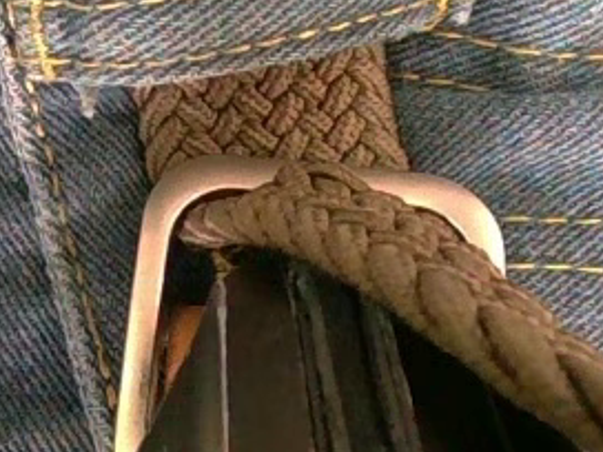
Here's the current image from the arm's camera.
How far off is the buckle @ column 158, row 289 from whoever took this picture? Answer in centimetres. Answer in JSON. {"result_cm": 8.9}
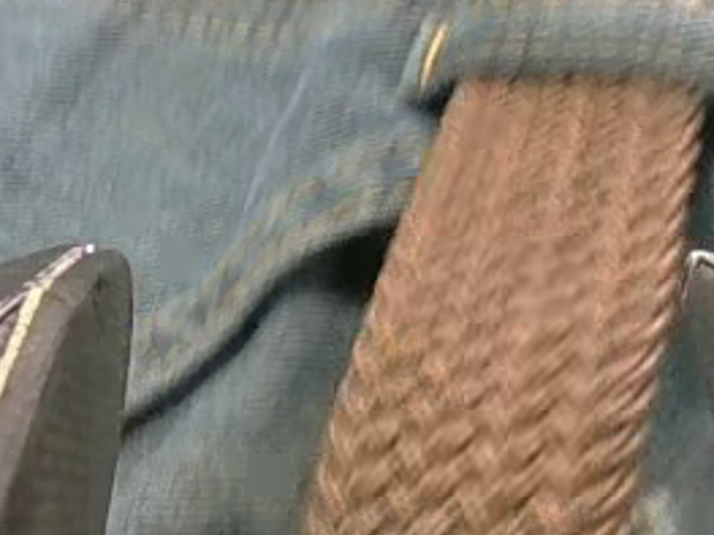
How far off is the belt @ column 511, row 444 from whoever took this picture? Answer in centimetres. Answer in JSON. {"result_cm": 10.8}
